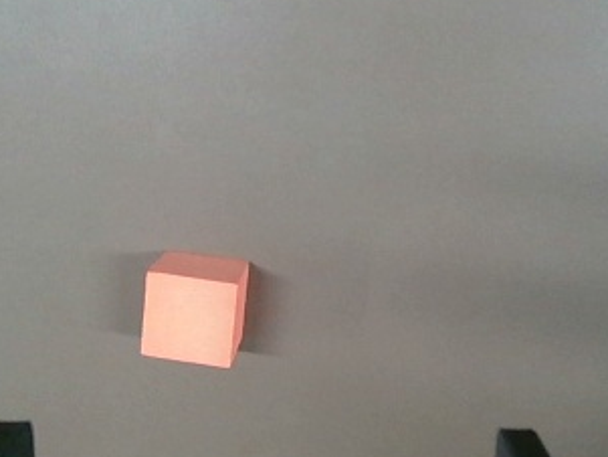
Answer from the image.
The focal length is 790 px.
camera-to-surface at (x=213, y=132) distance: 564 millimeters
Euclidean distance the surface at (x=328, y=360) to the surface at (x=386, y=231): 108 millimeters
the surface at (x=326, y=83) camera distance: 552 millimeters
